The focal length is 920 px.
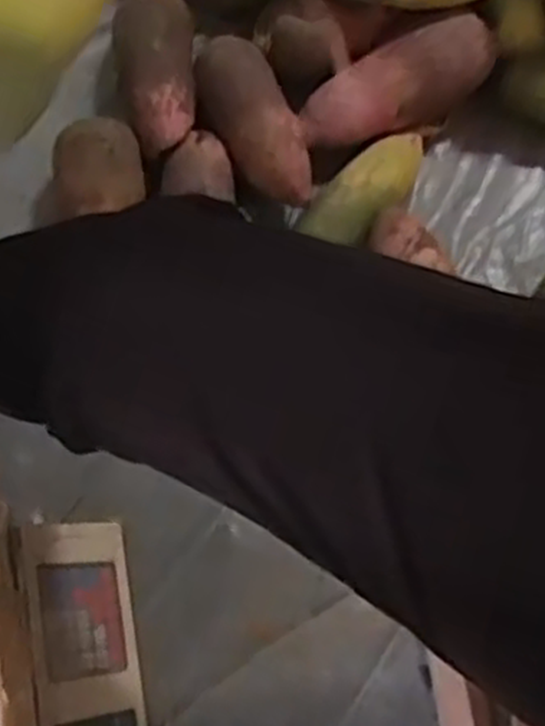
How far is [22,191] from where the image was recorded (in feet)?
2.591

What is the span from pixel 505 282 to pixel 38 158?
1.349 ft

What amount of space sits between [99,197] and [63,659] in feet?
1.130

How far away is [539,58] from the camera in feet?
2.610

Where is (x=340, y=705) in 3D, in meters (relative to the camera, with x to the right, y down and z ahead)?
(0.047, 0.253, 0.697)

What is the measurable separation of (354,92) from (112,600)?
0.459 meters

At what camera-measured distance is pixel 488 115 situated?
833mm

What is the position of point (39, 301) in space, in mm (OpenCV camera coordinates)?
(-102, -27, 392)

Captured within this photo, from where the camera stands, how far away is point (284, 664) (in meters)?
0.700

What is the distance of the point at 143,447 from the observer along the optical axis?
396 mm

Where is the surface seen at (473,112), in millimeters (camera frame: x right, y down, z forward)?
(171, -218, 832)

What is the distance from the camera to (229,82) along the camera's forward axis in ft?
2.455

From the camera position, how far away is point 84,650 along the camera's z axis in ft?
2.071

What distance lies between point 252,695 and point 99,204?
389 mm

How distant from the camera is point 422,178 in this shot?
0.839 metres

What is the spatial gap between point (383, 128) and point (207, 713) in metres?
0.492

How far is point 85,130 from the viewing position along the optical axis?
72.8 cm
